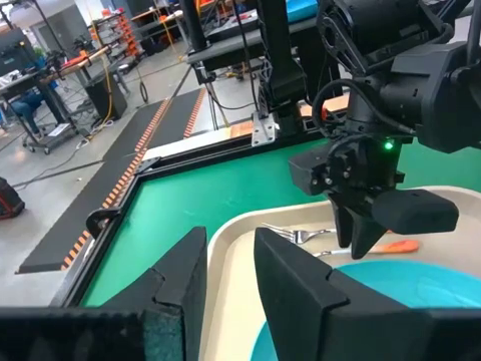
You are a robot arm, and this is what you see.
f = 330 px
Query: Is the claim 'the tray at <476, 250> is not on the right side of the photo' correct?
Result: No.
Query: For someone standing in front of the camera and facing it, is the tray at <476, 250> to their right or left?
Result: Left.
